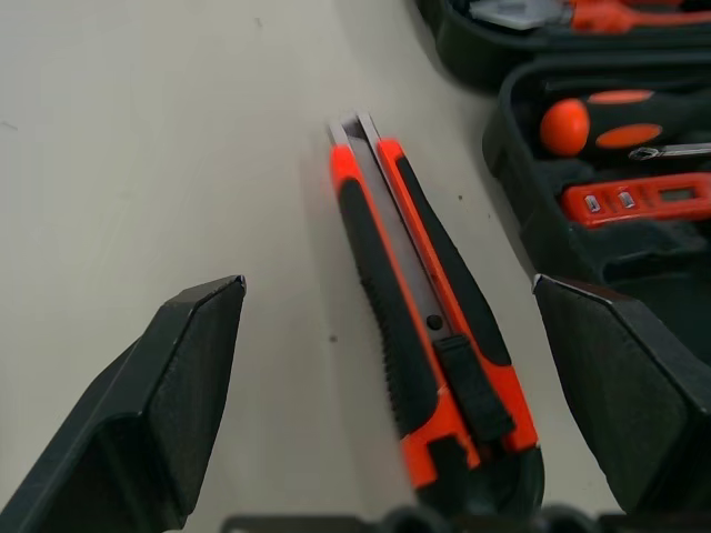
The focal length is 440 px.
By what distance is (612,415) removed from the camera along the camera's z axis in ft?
0.238

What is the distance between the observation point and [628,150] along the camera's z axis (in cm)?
17.9

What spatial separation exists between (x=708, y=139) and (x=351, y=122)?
0.155 meters

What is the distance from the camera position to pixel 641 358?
0.217ft

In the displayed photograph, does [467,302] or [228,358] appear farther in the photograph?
[467,302]

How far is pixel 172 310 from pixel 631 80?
21.2 centimetres

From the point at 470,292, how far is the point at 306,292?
54mm

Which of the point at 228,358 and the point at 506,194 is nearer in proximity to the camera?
the point at 228,358

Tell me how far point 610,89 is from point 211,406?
20.3 centimetres

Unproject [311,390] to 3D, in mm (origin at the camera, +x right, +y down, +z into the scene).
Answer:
(-13, 36, 132)

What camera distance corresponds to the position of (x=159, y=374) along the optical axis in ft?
0.206

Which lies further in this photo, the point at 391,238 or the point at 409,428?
the point at 391,238

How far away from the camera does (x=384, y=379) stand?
138mm

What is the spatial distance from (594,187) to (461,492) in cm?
11.7

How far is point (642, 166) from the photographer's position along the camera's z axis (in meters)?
0.181

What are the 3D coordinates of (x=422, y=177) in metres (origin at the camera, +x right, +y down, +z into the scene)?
(0.028, -0.038, 0.178)

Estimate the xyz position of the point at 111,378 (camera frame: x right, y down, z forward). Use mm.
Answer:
(-35, 16, 63)

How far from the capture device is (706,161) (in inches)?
7.25

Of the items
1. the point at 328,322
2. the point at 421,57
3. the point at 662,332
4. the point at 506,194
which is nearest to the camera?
the point at 662,332

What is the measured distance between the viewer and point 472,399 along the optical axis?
0.122m

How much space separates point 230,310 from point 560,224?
11.2 cm

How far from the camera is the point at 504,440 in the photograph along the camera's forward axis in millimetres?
119

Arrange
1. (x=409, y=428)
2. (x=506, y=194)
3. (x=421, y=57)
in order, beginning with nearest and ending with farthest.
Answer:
(x=409, y=428)
(x=506, y=194)
(x=421, y=57)
